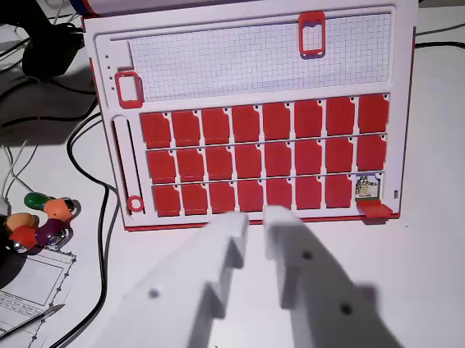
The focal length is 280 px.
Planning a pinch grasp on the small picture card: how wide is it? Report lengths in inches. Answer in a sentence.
I'd estimate 0.9 in.
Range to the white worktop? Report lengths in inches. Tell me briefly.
Roughly 11.1 in.
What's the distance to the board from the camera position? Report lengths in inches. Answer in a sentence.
The camera is 11.4 in from the board.
